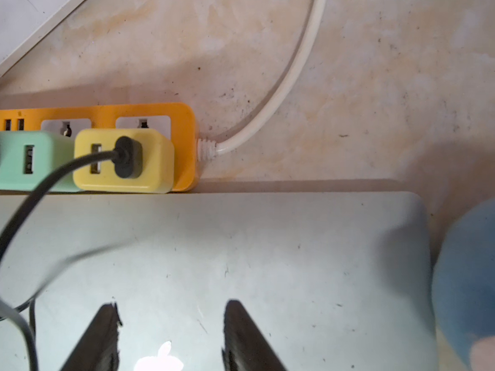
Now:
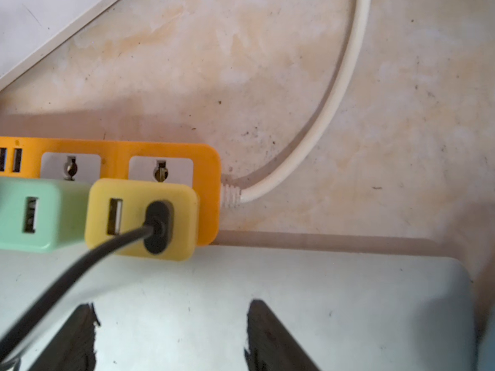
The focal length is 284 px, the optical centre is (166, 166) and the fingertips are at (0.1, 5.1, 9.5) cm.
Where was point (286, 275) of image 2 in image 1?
[259, 215]
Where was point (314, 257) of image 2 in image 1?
[283, 198]
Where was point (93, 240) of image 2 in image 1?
[80, 179]
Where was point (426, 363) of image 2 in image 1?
[386, 284]
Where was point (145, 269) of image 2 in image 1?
[135, 217]
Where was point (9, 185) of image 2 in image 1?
[11, 137]
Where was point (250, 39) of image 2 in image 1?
[225, 9]
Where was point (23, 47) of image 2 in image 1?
[23, 31]
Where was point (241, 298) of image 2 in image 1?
[219, 239]
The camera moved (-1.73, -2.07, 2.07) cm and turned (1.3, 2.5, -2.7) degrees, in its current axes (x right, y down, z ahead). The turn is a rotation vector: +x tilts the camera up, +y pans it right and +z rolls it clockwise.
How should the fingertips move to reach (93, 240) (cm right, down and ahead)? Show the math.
Match in image 1: (80, 179)
Lens distortion: small, but non-square pixels can throw off triangulation
Estimated depth ≈ 10.6 cm
Right of the camera ≈ -2.7 cm
Down from the camera ≈ 2.6 cm
Offset = (right, down, depth) - fingertips = (-2.7, 2.6, 10.6) - (0.1, 5.1, 9.5) = (-2.8, -2.5, 1.1) cm
Between the fingers? no
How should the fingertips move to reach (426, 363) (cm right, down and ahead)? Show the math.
Match in image 1: (386, 284)
Lens distortion: small
Corrected for the turn = (386, 284) rotated by (-1.3, -2.5, 2.7) degrees = (363, 298)
Parallax in y = 298 - 363 = -65 px
Pixels from centre = 298 - 166 = 132 px
Depth = (focal length · move down - pixels from centre · move ahead) / parallax = (284 · (-2.07) - 132 · 2.07) / (-65) = (-587.88 - 273.24) / (-65) = -861.12 / (-65) = 13.2 cm
Right of the camera ≈ 12.1 cm
Down from the camera ≈ 8.6 cm
Offset = (right, down, depth) - fingertips = (12.1, 8.6, 13.2) - (0.1, 5.1, 9.5) = (12.0, 3.5, 3.7) cm
Between the fingers? no
